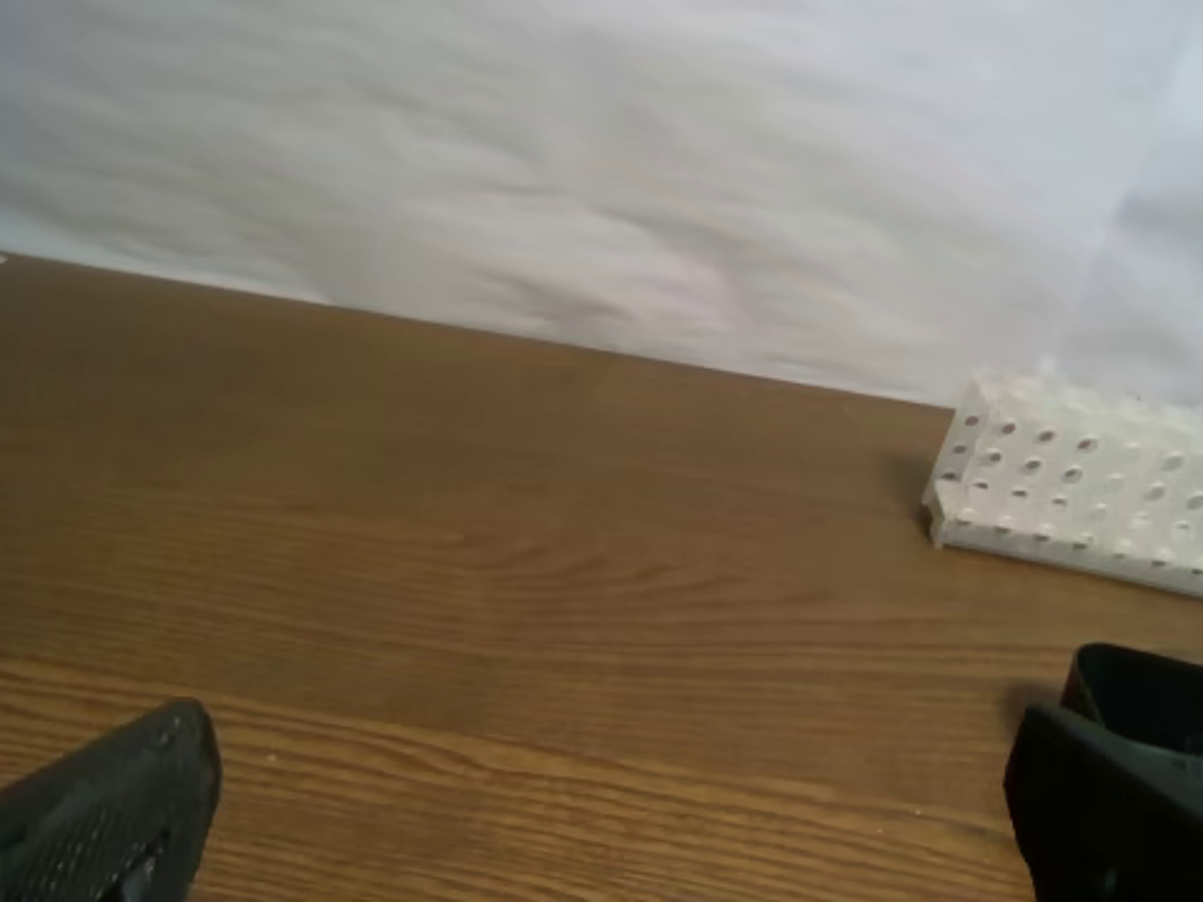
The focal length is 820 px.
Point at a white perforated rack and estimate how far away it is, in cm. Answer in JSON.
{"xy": [1134, 489], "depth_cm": 45.1}
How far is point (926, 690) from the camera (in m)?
0.36
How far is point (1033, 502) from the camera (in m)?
0.46
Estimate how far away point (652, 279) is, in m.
0.60
